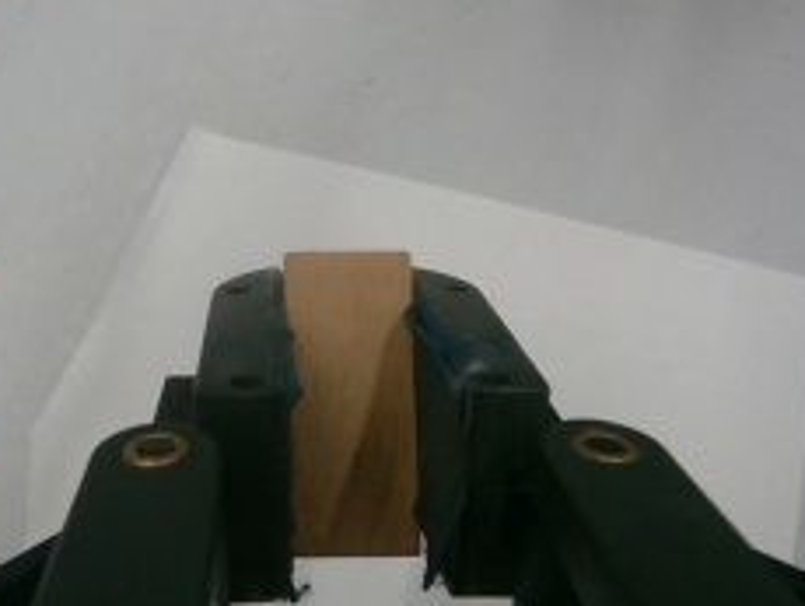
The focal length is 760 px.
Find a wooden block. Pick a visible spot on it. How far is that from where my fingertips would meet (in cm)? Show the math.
Where the fingertips would meet: at (335, 353), depth ~ 10.8 cm
Wooden block: at (348, 288), depth ~ 9.9 cm
Ahead = object depth - fingertip depth = 9.9 - 10.8 = -0.9 cm
Right of the fingertips ~ 0.1 cm
Down from the fingertips ~ -0.8 cm
Total distance = sqrt(ahead**2 + right**2 + down**2) = sqrt((-0.9)**2 + 0.1**2 + (-0.8)**2) = 1.2 cm
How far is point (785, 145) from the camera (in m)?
0.178
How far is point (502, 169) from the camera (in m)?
0.181
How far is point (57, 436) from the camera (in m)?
0.169
